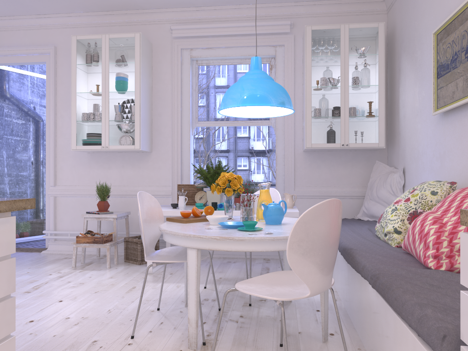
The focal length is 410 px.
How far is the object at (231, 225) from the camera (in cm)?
246.5
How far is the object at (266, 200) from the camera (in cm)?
281.2
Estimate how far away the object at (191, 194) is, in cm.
452.3
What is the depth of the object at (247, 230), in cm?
232.6
